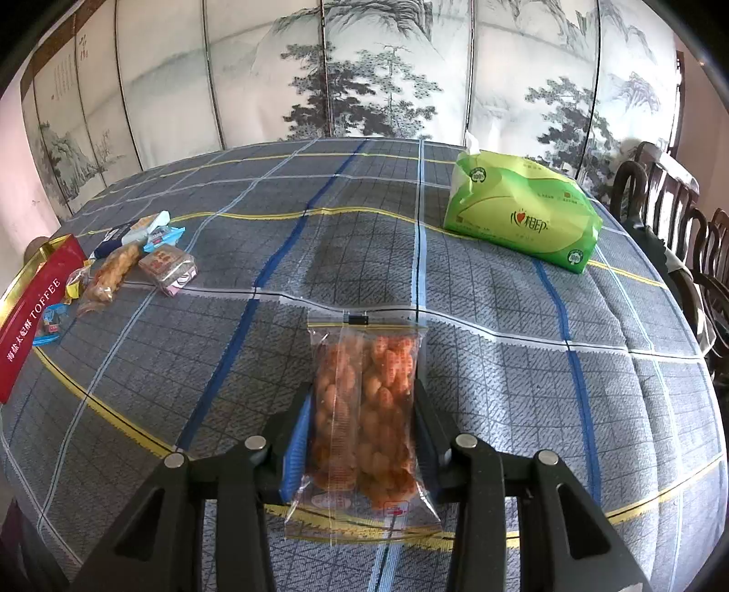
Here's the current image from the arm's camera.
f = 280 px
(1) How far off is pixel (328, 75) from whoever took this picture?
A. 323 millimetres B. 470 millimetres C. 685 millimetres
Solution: C.
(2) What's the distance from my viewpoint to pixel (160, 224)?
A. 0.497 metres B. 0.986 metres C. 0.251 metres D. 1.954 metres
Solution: C.
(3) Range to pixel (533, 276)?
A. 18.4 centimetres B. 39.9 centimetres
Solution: A.
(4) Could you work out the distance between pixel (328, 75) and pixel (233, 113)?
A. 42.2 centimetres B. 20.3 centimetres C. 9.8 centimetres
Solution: A.
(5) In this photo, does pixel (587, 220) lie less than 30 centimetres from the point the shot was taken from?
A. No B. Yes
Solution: B.
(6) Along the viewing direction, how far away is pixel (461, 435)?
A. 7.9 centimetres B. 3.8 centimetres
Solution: A.
